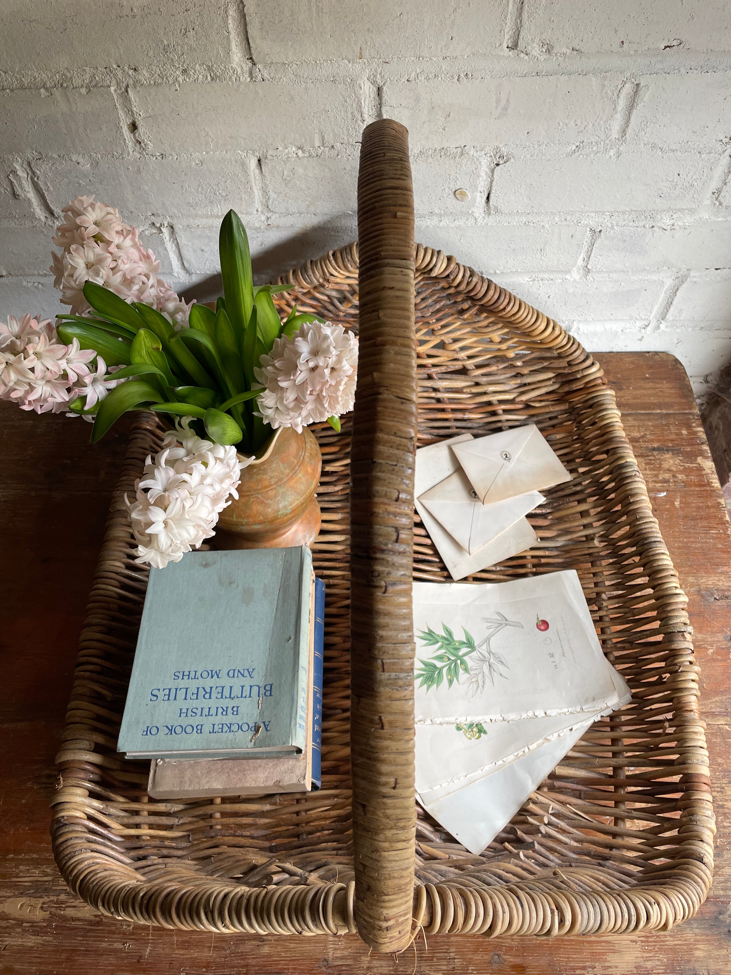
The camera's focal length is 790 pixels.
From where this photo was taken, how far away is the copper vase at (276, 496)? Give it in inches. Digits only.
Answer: 22.0
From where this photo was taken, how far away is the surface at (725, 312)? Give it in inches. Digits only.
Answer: 31.7
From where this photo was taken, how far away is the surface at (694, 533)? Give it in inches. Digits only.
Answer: 28.4
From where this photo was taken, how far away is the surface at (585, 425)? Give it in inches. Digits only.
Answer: 28.6
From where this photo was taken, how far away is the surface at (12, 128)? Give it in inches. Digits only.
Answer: 24.6
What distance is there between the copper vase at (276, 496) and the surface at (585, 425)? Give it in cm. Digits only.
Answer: 32.1
